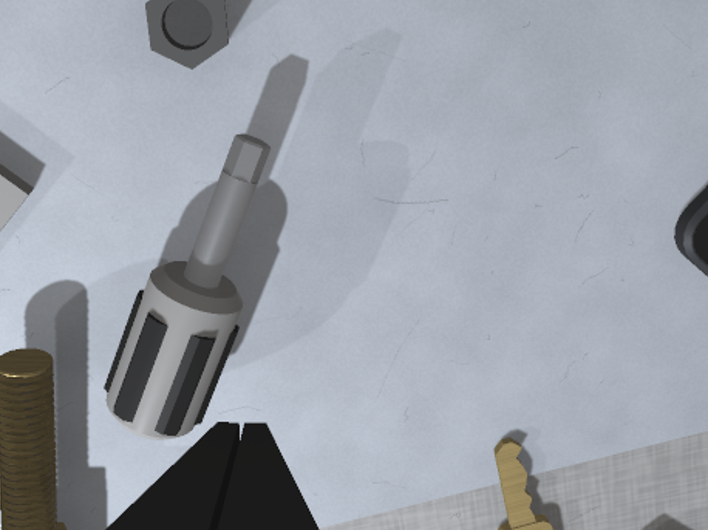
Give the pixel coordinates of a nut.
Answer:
(164, 37)

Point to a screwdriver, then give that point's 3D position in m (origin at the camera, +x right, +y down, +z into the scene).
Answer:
(186,315), at (-0.043, 0.013, 0.194)

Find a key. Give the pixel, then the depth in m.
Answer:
(523, 526), 0.266 m

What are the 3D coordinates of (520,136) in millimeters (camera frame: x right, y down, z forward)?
(47, -36, 219)

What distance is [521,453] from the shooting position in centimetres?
25.9

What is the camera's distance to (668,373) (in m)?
0.256

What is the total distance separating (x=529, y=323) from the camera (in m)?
0.241

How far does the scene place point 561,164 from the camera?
22.4 cm

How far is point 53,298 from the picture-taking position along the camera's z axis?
0.216 meters

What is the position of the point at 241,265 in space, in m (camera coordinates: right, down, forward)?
(-0.032, 0.000, 0.220)

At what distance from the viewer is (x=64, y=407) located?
0.751 ft

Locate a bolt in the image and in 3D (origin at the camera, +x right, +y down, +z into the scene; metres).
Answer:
(25, 481), at (-0.092, 0.061, 0.213)

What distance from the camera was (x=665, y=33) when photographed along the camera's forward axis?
21.4cm

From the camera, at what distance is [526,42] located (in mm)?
209

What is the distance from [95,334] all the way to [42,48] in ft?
0.270
